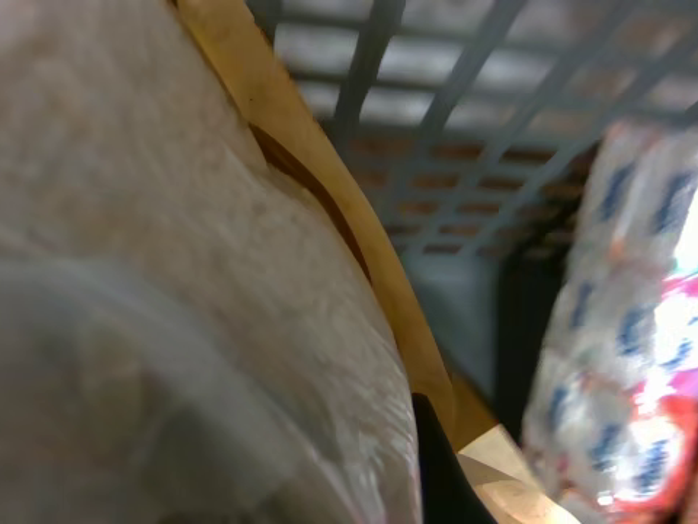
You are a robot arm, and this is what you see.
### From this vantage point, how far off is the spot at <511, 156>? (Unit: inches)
8.9 in

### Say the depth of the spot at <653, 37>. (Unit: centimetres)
17.0 cm

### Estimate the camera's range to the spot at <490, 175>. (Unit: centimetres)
24.0 cm

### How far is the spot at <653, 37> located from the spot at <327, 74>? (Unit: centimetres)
11.4 cm

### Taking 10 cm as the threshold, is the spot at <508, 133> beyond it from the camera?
yes

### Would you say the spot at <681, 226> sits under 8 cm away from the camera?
no

